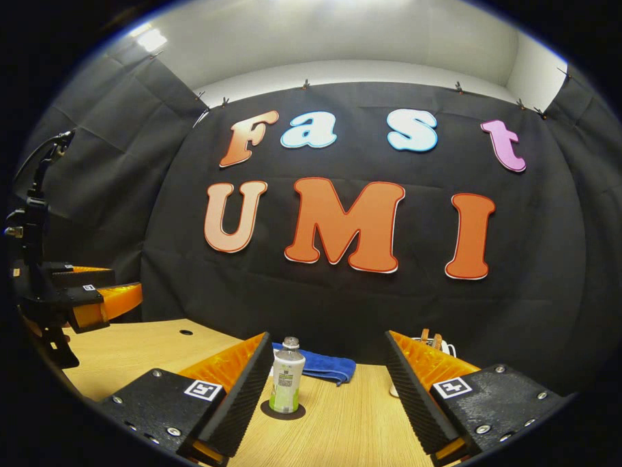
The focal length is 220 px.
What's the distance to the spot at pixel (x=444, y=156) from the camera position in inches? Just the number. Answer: 23.1
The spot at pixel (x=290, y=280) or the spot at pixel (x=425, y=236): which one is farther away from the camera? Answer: spot at pixel (x=290, y=280)
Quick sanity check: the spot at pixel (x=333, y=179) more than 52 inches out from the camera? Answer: No.
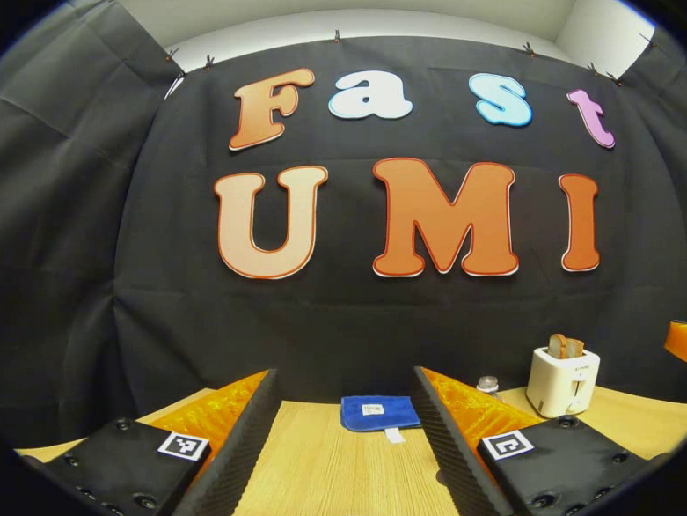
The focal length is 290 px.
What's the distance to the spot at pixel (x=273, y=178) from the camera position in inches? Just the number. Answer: 27.7
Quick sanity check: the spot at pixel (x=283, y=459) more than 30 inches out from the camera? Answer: No.
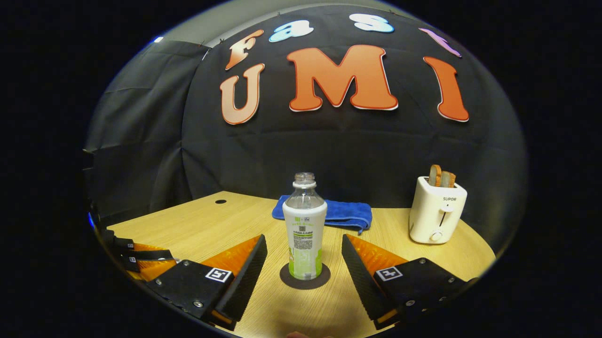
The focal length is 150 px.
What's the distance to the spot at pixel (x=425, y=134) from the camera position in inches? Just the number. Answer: 11.9
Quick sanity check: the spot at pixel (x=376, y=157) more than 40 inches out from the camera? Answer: No.
